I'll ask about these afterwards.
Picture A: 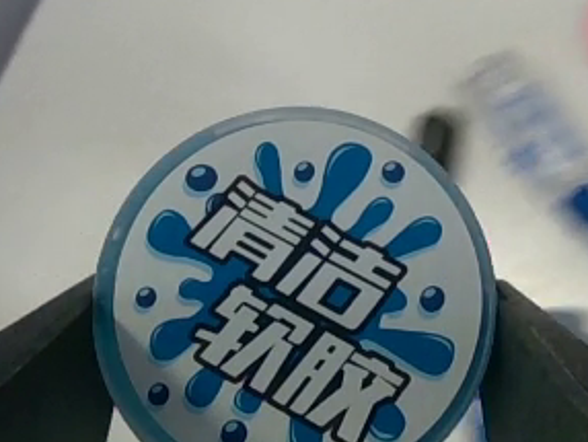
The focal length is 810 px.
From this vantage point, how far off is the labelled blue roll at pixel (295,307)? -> 121 mm
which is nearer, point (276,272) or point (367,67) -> point (276,272)
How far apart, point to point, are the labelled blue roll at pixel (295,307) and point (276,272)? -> 6 mm
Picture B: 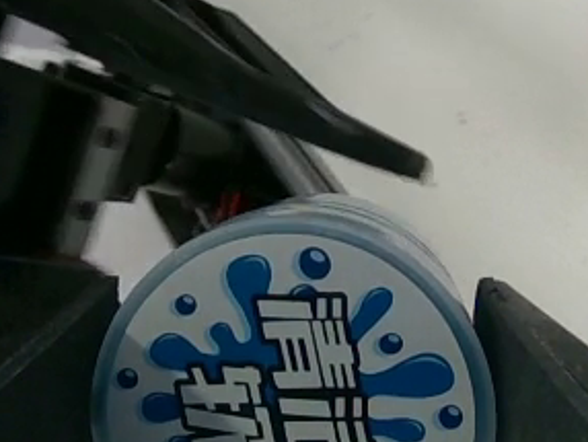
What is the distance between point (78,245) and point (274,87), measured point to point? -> 81 mm
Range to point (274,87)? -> 155 mm
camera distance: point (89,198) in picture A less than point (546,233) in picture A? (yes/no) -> no
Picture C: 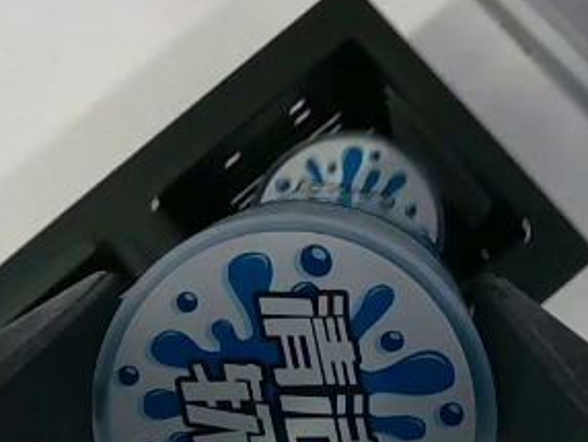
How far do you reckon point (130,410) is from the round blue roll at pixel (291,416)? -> 24 mm
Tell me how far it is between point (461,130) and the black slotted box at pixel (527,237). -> 34 mm
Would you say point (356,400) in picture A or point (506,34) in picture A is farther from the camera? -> point (506,34) in picture A
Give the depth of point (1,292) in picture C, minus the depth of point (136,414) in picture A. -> 120 mm
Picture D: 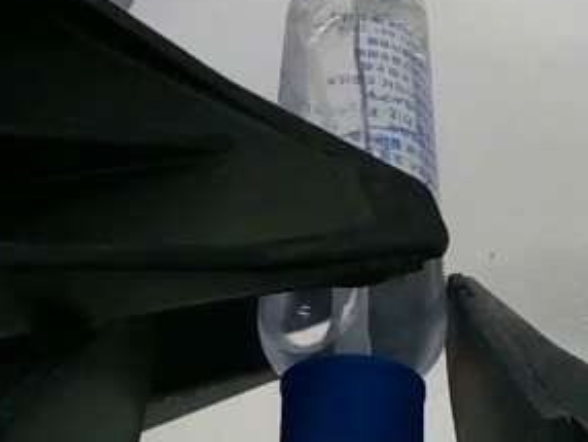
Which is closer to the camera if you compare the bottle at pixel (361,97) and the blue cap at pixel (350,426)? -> the blue cap
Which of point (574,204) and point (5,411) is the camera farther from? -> point (574,204)
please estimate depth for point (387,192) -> 124 mm
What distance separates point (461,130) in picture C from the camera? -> 220 mm
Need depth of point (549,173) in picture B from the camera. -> 402 mm
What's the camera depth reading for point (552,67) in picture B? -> 414 mm
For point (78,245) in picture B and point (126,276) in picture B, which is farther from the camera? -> point (126,276) in picture B
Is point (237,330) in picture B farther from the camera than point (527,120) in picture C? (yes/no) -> no
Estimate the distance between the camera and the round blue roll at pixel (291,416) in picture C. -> 119 mm
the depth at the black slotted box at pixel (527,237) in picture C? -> 213 mm
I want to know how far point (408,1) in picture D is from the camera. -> 165 mm
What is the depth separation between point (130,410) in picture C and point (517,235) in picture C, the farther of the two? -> 97 mm
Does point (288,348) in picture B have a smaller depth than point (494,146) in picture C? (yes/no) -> yes
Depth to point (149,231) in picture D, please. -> 116 mm
